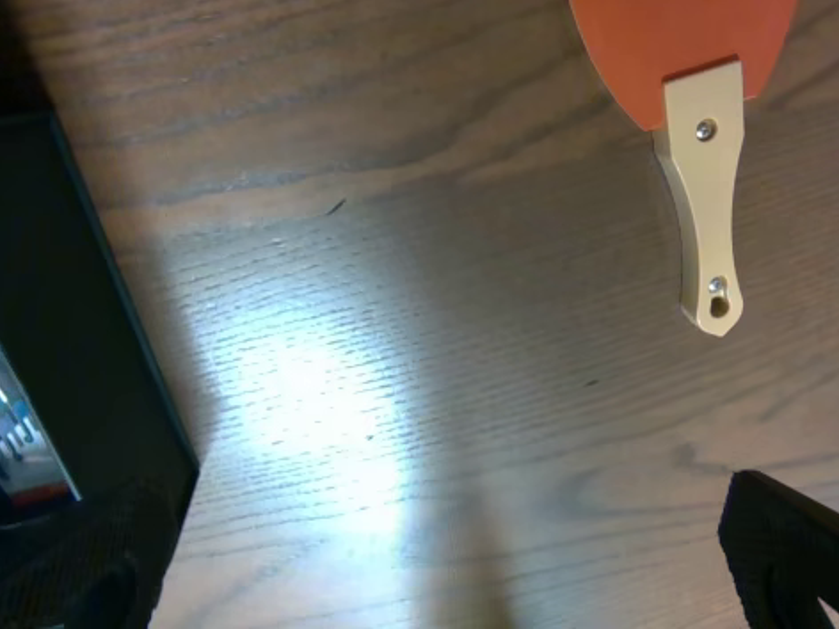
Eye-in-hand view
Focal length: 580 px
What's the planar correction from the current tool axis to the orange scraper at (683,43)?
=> 95 mm to the right / 72 mm up.
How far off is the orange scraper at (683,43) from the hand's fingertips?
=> Approximately 217 mm.
